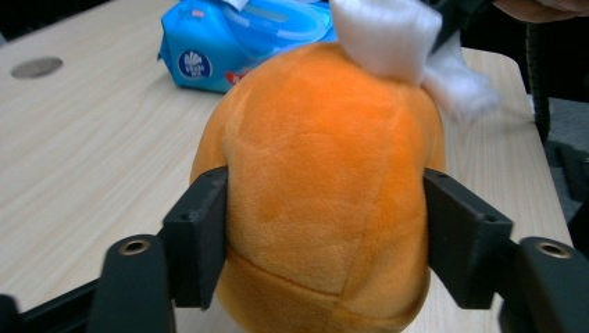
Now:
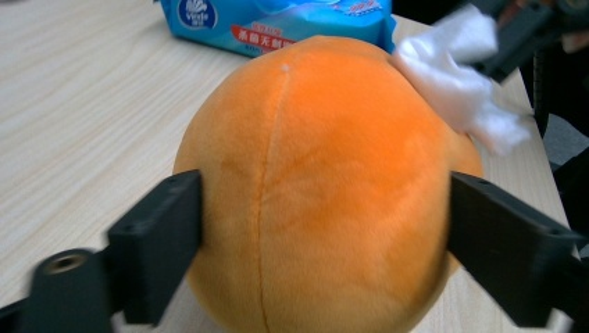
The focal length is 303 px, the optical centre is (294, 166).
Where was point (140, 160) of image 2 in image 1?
[148, 207]
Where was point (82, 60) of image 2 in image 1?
[100, 119]
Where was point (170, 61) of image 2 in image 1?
[174, 111]
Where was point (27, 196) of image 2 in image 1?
[54, 248]
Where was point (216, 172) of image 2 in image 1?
moved
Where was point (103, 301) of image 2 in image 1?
on the gripper
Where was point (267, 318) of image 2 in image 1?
out of view
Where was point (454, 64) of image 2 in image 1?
moved
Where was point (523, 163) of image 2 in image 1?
[521, 173]
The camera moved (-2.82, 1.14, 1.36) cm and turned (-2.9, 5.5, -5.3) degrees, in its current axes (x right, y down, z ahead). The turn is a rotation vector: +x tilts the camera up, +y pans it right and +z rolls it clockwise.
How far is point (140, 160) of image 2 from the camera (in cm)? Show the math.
In image 1: (148, 207)
Lens distortion: small
Corrected for the turn = (148, 207) rotated by (2.9, -5.5, 5.3) degrees = (108, 178)
Parallax in x = 108 − 140 = -32 px
Pixels from centre = 108 − 294 = -186 px
Depth = (focal length × move right − pixels from centre × move ahead) ÷ parallax = (303 × (-2.82) − (-186) × 1.36) ÷ (-32) = (-854.46 − (-252.96)) ÷ (-32) = -601.5 ÷ (-32) = 18.8 cm
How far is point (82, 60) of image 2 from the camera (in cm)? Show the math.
In image 1: (100, 119)
Lens distortion: small
Corrected for the turn = (100, 119) rotated by (2.9, -5.5, 5.3) degrees = (60, 79)
Parallax in x = 60 − 82 = -22 px
Pixels from centre = 60 − 294 = -234 px
Depth = (focal length × move right − pixels from centre × move ahead) ÷ parallax = (303 × (-2.82) − (-234) × 1.36) ÷ (-22) = (-854.46 − (-318.24)) ÷ (-22) = -536.22 ÷ (-22) = 24.4 cm
